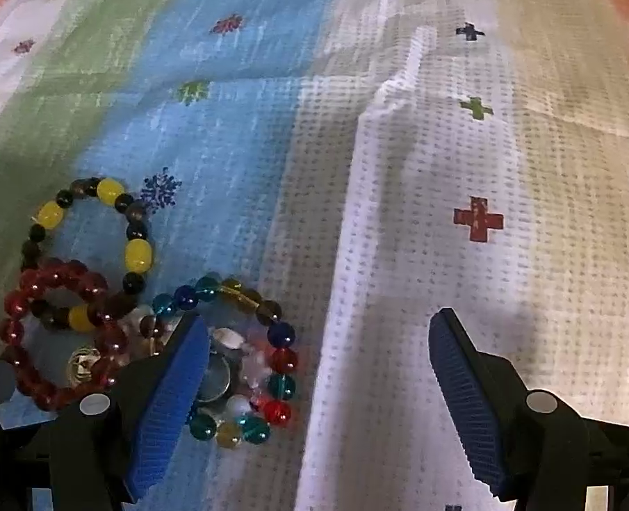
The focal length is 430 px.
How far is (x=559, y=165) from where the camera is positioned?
164mm

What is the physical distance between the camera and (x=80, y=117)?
212 millimetres

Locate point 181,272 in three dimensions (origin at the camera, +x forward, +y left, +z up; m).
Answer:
(0.169, 0.054, -0.008)

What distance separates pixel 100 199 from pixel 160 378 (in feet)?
0.440

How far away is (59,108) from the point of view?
0.219 m

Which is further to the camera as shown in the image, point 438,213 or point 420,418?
point 438,213

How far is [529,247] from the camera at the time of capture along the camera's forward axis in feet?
0.503

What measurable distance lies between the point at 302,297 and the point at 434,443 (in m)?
0.072

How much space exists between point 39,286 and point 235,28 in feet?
0.577

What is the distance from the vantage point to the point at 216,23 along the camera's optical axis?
0.743 ft

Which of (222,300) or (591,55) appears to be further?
(591,55)

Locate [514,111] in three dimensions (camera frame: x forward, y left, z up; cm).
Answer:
(17.7, -9.4, 6.6)

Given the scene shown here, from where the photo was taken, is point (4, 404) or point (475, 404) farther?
point (4, 404)

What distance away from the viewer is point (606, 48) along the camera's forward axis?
19.1cm

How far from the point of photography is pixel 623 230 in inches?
5.94

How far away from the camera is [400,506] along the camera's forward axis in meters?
0.125

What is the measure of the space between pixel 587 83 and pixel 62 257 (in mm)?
284

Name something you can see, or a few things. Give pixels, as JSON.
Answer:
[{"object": "multicolour bracelet", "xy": [244, 361]}]
